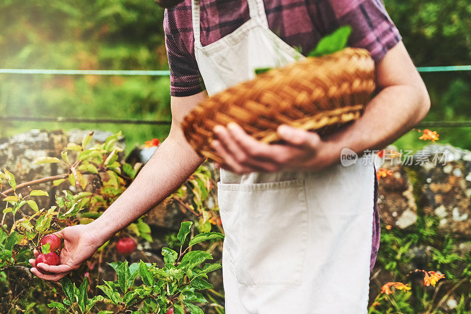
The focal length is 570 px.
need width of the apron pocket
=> 16.4 cm
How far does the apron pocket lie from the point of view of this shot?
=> 113.9 cm
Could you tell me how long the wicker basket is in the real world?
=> 29.8 cm
